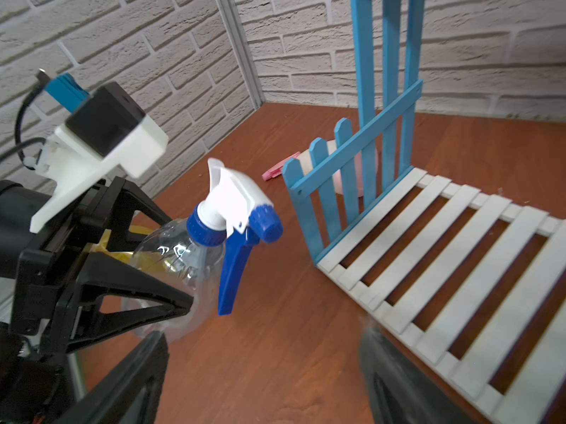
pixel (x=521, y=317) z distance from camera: 24.1 cm.
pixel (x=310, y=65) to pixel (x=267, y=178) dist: 33.0 cm.
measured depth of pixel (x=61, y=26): 43.8 cm.
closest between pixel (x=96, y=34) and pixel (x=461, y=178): Pixel (x=461, y=178).
